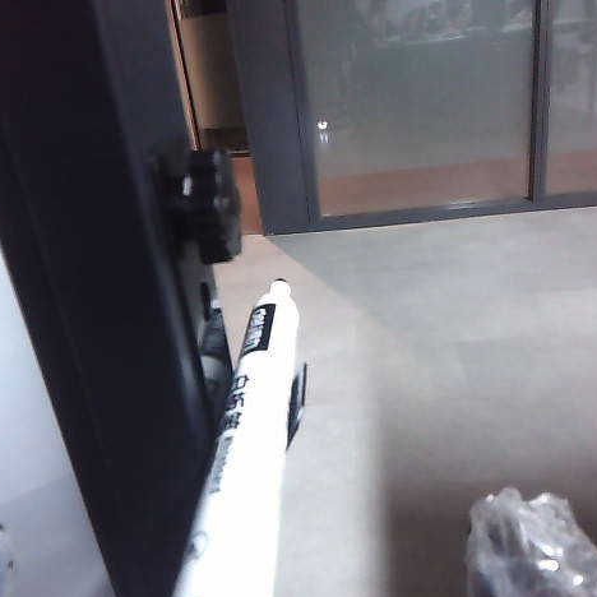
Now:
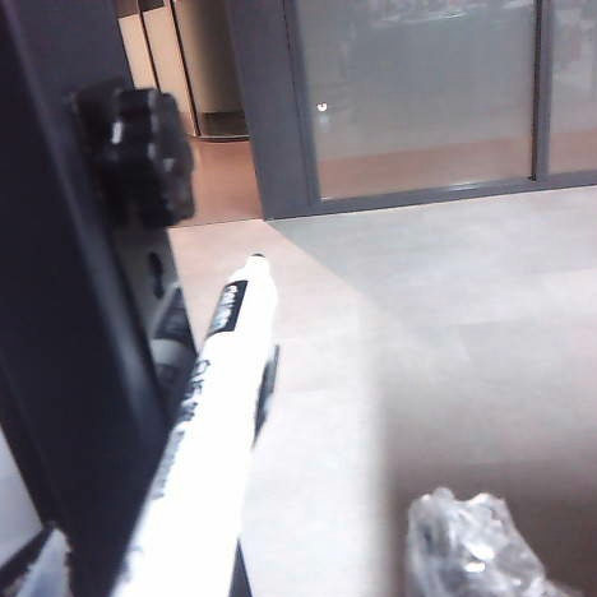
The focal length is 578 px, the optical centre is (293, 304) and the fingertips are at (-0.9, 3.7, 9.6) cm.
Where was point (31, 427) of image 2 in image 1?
[101, 431]
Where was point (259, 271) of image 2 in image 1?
[284, 294]
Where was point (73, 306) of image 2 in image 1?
[145, 329]
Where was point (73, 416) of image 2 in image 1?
[138, 423]
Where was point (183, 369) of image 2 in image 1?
[222, 384]
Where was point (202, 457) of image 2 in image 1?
[247, 460]
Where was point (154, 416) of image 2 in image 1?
[204, 424]
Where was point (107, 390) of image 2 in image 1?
[169, 401]
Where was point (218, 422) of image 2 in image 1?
[258, 430]
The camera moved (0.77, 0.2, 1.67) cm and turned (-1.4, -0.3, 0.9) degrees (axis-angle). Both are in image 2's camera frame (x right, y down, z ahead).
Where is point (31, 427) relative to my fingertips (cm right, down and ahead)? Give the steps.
Same point in image 1: (101, 431)
Lens distortion: small
Without the rotation = (101, 431) rotated by (1.4, 0.3, -0.9) degrees = (107, 419)
Parallax in x = 107 - 31 = 76 px
Pixels from centre = 107 - 293 = -186 px
Depth = (focal length × move right - pixels from centre × move ahead) / parallax = (578 × 0.77 - (-186) × 1.67) / 76 = (445.06 - (-310.62)) / 76 = 755.68 / 76 = 9.9 cm
Right of the camera = (x - centre x) × depth / focal length = (31 - 293) × 9.9 / 578 = -4.5 cm
Down from the camera = (y - centre y) × depth / focal length = (427 - 304) × 9.9 / 578 = 2.1 cm
From the fingertips = (right, down, depth) - fingertips = (-4.5, 2.1, 9.9) - (-0.9, 3.7, 9.6) = (-3.6, -1.6, 0.3) cm
If I closed now, would that point be between the fingertips? maybe
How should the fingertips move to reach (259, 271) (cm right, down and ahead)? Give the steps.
Same point in image 1: (284, 294)
Lens distortion: small
Without the rotation = (284, 294) rotated by (1.4, 0.3, -0.9) degrees = (287, 280)
Parallax in x = 287 - 259 = 28 px
Pixels from centre = 287 - 293 = -6 px
Depth = (focal length × move right - pixels from centre × move ahead) / parallax = (578 × 0.77 - (-6) × 1.67) / 28 = (445.06 - (-10.02)) / 28 = 455.08 / 28 = 16.3 cm
Right of the camera = (x - centre x) × depth / focal length = (259 - 293) × 16.3 / 578 = -1.0 cm
Down from the camera = (y - centre y) × depth / focal length = (271 - 304) × 16.3 / 578 = -0.9 cm
From the fingertips = (right, down, depth) - fingertips = (-1.0, -0.9, 16.3) - (-0.9, 3.7, 9.6) = (-0.1, -4.6, 6.7) cm
If I closed now, would that point be between the fingertips? no
